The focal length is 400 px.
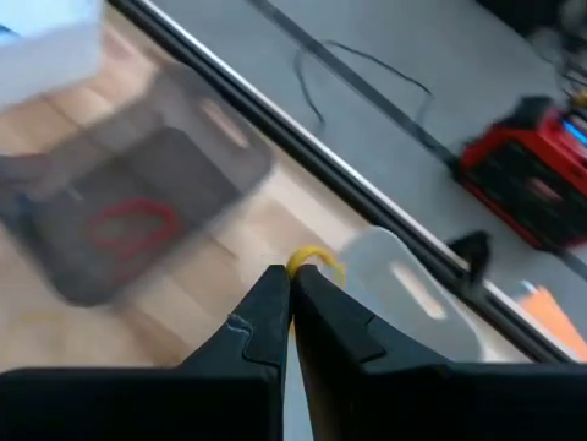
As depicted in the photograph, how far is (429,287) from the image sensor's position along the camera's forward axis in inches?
13.34

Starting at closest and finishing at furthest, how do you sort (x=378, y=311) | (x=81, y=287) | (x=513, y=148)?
1. (x=81, y=287)
2. (x=378, y=311)
3. (x=513, y=148)

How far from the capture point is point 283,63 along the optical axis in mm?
1671

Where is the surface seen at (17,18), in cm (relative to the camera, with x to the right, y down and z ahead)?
(-29.1, -21.3, 39.2)

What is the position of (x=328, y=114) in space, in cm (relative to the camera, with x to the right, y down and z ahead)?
(13.8, -42.9, 163.1)

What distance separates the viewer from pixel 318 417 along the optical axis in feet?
0.27

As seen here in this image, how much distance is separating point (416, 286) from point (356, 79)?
156.6 cm

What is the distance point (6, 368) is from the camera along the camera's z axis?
0.928 ft

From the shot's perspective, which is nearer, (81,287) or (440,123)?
(81,287)

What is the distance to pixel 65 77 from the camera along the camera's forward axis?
0.38 m

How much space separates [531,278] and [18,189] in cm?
175.6

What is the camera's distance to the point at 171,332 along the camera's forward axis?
33.1cm

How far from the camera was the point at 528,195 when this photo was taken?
149.8 centimetres

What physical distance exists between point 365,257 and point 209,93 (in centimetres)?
24.4

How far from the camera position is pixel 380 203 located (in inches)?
16.89

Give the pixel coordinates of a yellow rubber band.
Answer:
(311,260)

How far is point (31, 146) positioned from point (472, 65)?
214.7cm

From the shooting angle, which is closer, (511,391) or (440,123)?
(511,391)
